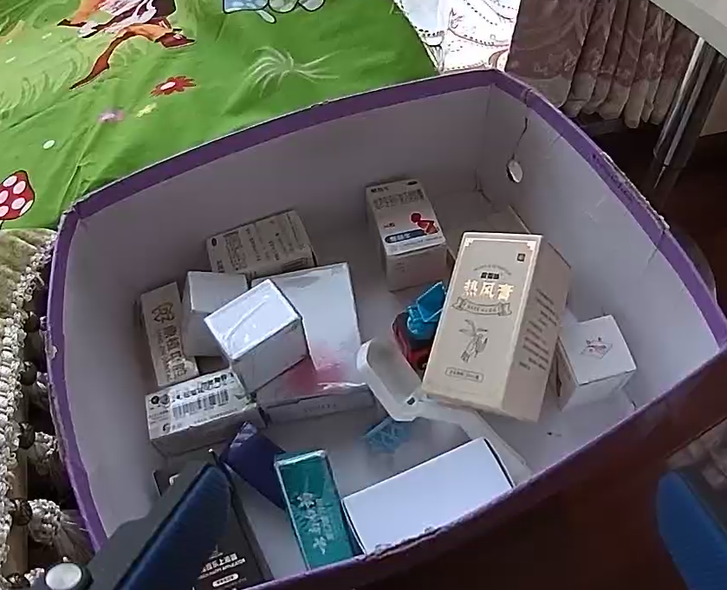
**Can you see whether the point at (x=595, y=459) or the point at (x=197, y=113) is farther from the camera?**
the point at (x=197, y=113)

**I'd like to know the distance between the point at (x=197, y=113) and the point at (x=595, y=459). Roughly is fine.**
12 in

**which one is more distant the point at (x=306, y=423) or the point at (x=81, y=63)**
the point at (x=81, y=63)

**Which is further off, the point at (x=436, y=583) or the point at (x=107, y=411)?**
the point at (x=436, y=583)

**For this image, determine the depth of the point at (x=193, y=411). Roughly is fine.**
12 in

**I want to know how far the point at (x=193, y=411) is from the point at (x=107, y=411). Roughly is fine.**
2 in

